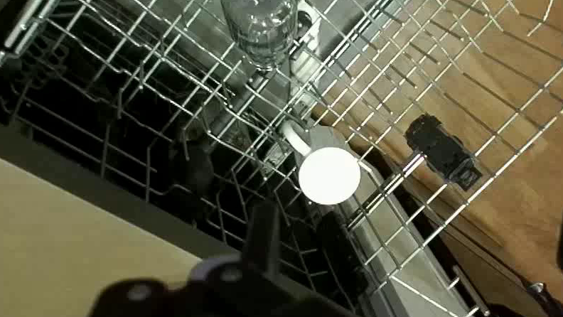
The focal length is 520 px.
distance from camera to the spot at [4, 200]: 14.3 in
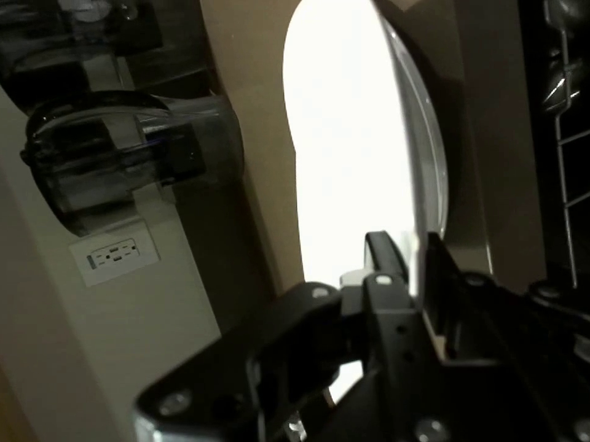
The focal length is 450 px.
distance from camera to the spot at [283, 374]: 4.2 in
